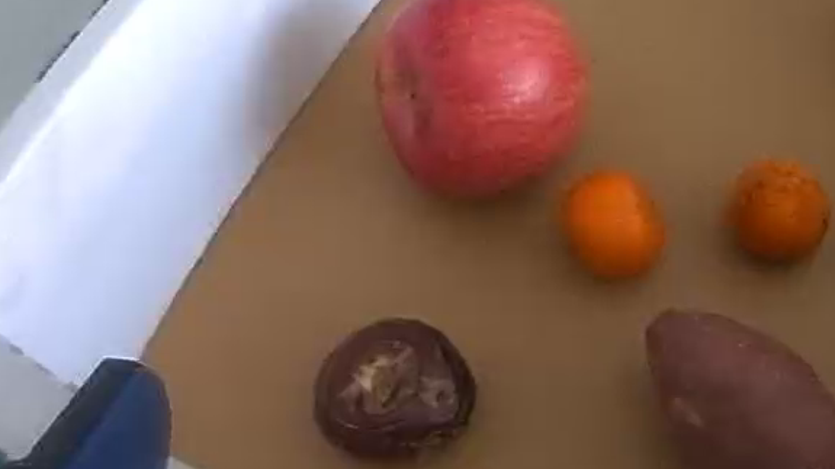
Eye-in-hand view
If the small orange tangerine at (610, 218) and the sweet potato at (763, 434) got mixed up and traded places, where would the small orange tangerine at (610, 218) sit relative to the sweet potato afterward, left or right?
right
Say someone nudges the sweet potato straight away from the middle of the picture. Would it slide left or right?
right
